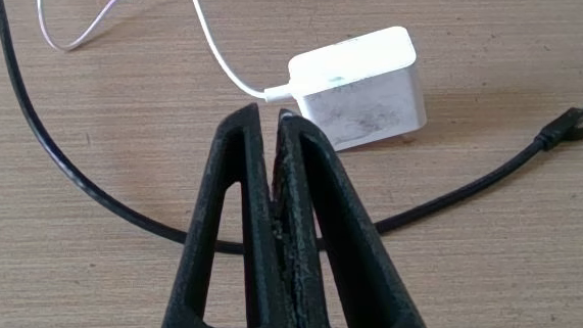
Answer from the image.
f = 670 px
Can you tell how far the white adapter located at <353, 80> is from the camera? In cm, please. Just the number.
30.9
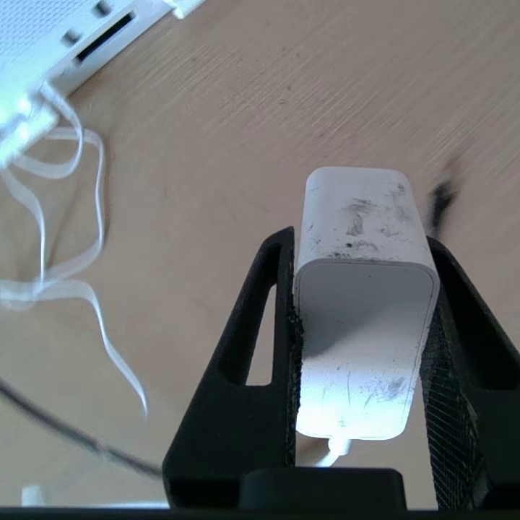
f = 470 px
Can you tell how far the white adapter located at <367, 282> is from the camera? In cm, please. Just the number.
9.5
